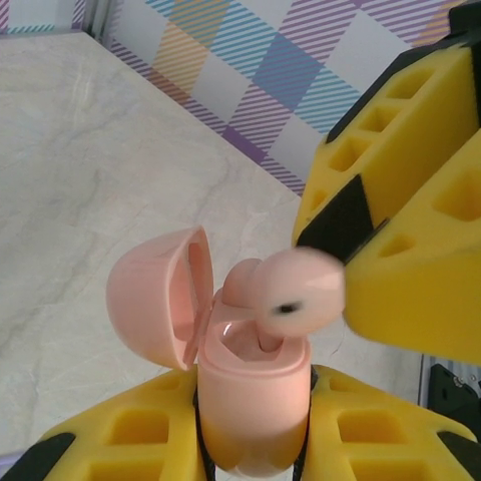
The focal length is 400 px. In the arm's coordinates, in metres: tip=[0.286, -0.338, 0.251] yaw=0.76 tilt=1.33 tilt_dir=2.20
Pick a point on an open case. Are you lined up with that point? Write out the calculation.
Open case: at (248, 401)
Where the gripper would land if lowered straight down: (255, 390)
Offset right in the picture ≈ -0.015 m
Offset up in the picture ≈ -0.017 m
Picture right, in the arm's axes = (cos(yaw), sin(yaw)) = (cos(0.76), sin(0.76)) = (0.725, 0.689)
Picture up, in the arm's axes = (-sin(yaw), cos(yaw)) = (-0.689, 0.725)
Move = offset right × picture right + offset up × picture up = -0.015 × (0.725, 0.689) + (-0.017) × (-0.689, 0.725) = (0.001, -0.023) m
New position = tip + move = (0.286, -0.338) + (0.001, -0.023) = (0.287, -0.361) m
Length of the move = √(0.001² + (-0.023)²) = 0.023 m
Lined up (within 0.02 m)? 0.023 ≥ 0.02, so no
